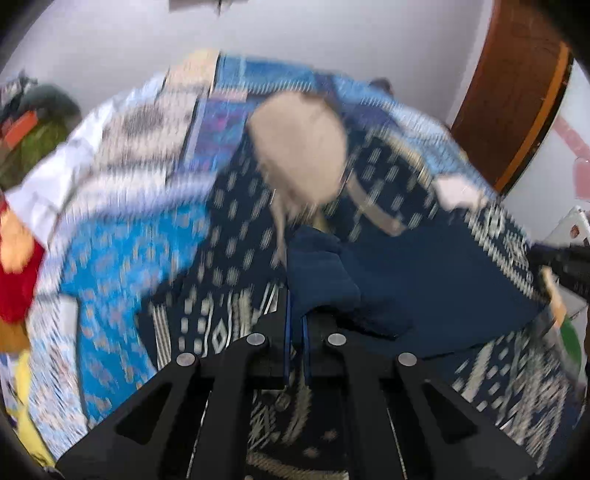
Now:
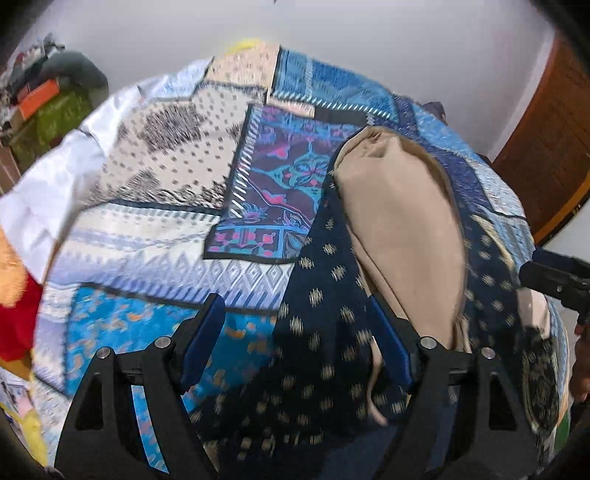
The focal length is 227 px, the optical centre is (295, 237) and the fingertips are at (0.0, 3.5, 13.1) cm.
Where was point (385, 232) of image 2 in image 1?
[280, 145]
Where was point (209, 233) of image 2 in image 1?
[170, 173]
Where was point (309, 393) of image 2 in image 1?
[233, 249]
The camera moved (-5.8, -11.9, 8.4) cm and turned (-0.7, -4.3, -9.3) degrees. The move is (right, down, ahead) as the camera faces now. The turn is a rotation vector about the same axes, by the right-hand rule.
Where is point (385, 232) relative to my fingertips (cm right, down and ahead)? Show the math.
Match in image 1: (280, 145)
Lens distortion: too large to triangulate
Depth by eye ≈ 16.9 cm
Right of the camera ≈ 7.1 cm
Down from the camera ≈ -0.4 cm
From the fingertips = (right, down, depth) - fingertips = (7.1, -0.4, 16.9) - (0.0, 3.5, 13.1) = (7.1, -3.9, 3.8) cm
Between the fingers? no
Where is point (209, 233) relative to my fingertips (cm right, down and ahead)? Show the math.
Match in image 1: (170, 173)
Lens distortion: too large to triangulate
Depth by eye ≈ 21.2 cm
Right of the camera ≈ -8.5 cm
Down from the camera ≈ -0.5 cm
From the fingertips = (right, down, depth) - fingertips = (-8.5, -0.5, 21.2) - (0.0, 3.5, 13.1) = (-8.5, -4.0, 8.1) cm
Between the fingers? no
